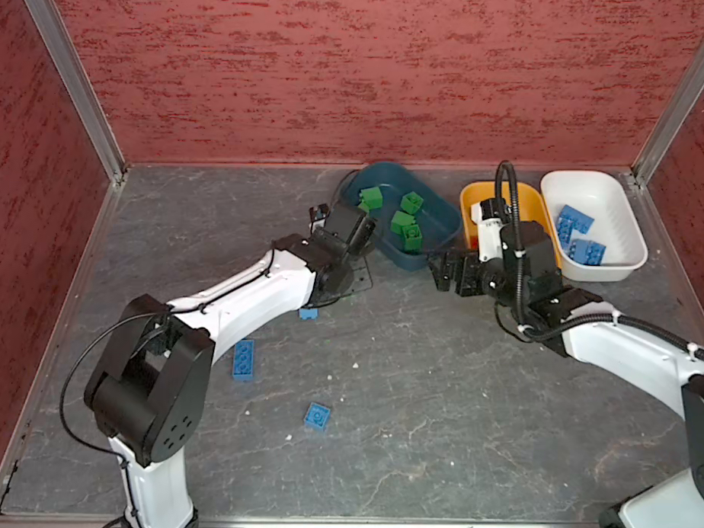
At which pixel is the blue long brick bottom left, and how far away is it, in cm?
(317, 415), 87.5 cm
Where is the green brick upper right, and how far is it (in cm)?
(402, 222), 110.6 cm
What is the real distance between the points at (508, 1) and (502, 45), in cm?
8.7
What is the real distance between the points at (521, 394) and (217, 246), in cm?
63.2
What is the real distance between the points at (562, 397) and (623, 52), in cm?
64.4
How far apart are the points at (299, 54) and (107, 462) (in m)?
0.762
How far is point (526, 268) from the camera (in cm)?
69.8
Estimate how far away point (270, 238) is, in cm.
112.3
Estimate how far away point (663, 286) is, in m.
1.052
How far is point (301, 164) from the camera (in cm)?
128.2
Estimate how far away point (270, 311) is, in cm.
60.5
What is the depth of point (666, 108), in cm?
113.4
